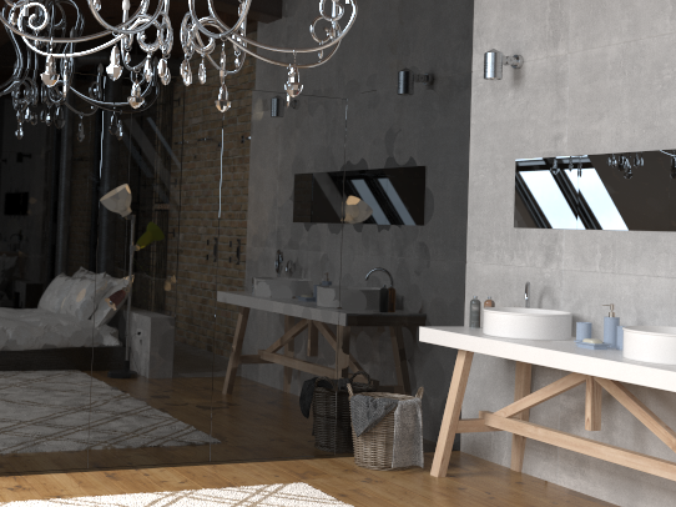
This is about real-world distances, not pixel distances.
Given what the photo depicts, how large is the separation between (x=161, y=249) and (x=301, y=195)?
33.8 inches

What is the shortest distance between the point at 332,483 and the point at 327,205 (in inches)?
59.8

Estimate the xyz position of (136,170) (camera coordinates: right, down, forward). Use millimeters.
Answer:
(-1038, -426, 5631)

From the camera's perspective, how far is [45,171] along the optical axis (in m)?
5.41

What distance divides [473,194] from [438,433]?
4.62 ft

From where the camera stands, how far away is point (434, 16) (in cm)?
646

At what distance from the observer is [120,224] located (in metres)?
5.60

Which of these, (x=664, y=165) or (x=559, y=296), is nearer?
(x=664, y=165)

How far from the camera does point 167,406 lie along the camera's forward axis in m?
5.76

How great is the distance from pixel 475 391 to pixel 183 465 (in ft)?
5.80

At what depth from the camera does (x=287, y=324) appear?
6076 millimetres

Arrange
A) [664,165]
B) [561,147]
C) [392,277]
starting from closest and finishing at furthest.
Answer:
[664,165] → [561,147] → [392,277]

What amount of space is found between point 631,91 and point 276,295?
211 cm

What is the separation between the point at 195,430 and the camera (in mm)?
5840

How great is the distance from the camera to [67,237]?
548cm

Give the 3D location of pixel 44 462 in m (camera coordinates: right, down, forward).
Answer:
(-1.45, 1.03, 5.46)

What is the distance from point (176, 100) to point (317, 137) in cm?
85

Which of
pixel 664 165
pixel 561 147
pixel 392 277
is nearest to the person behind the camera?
pixel 664 165

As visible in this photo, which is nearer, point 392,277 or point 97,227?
point 97,227

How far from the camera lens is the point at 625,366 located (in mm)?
4639

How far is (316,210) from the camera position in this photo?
614 centimetres

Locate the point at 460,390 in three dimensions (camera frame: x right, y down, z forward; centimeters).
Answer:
(63, 70, 583)
